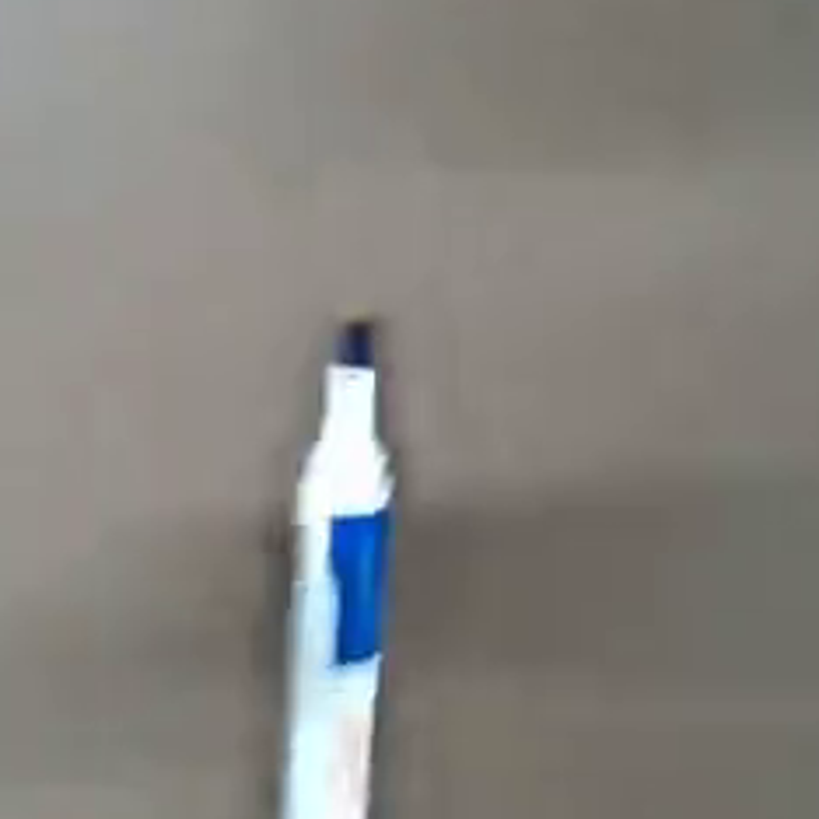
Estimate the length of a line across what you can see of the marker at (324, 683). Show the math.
Physical size ≈ 1.7 cm
Endpoints: (283, 681), (378, 686)
Apparent size = sqrt((378 - 283)^2 + (686 - 681)^2) = 95 px
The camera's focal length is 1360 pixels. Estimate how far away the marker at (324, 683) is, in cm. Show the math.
Distance = focal length * physical size / apparent size = 1360 * 1.7 / 95 = 24.3 cm
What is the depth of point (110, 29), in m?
0.22
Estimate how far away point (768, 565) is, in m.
0.24
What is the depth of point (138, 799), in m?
0.26
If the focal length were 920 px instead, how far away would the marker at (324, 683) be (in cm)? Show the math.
Distance = focal length * physical size / apparent size = 920 * 1.7 / 95 = 16.5 cm
